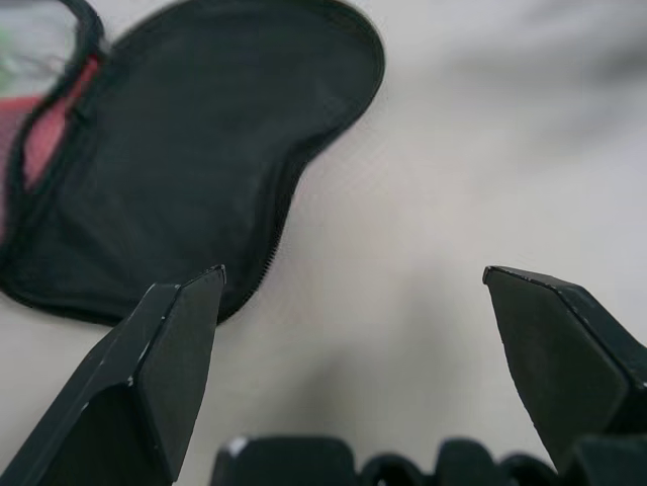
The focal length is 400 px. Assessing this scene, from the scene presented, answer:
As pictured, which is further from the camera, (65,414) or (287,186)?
(287,186)

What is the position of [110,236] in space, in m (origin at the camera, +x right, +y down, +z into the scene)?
(-0.098, -0.004, 0.182)

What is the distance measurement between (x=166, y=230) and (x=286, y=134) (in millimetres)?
79

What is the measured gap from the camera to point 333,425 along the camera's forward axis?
5.37 inches

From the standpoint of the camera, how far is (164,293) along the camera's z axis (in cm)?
7.7

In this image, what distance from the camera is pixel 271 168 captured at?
7.85 inches

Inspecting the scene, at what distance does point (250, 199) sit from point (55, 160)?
0.10 metres

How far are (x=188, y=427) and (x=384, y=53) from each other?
22.3 cm

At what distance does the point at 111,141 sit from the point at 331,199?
12.2 centimetres

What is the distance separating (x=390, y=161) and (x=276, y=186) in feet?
0.19

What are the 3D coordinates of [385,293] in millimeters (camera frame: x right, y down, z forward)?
(26, 20, 166)

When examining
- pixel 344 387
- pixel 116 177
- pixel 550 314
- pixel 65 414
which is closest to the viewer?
pixel 65 414

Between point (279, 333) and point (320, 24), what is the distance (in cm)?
19.5

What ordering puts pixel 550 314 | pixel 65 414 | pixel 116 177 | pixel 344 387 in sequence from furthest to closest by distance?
pixel 116 177 → pixel 344 387 → pixel 550 314 → pixel 65 414

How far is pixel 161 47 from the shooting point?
242mm

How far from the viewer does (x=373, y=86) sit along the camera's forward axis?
0.22 metres

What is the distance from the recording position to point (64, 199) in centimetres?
19.2

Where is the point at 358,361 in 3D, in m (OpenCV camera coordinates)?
(0.013, 0.044, 0.149)

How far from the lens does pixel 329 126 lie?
0.21 metres

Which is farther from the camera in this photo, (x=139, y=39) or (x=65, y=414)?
(x=139, y=39)

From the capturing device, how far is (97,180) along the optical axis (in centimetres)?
19.6

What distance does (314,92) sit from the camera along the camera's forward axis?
22.4cm

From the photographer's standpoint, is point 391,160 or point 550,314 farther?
point 391,160
